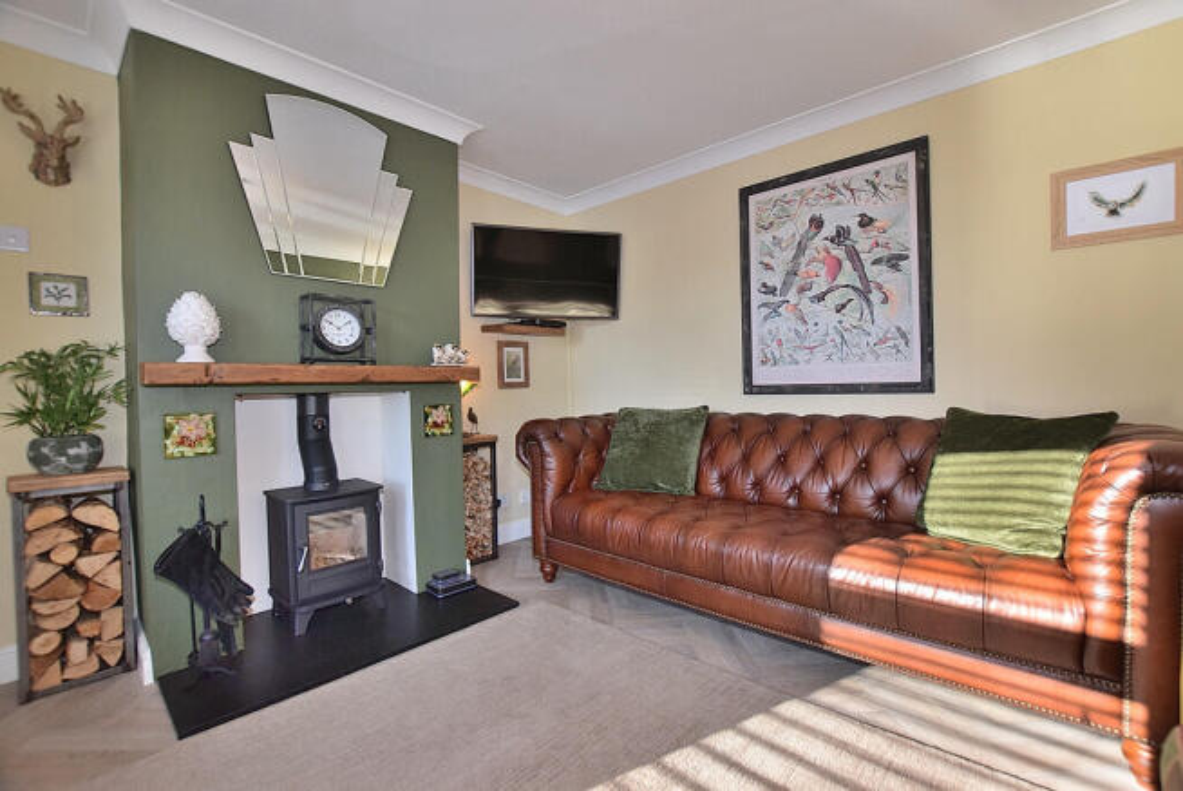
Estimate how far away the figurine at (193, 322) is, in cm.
177.4
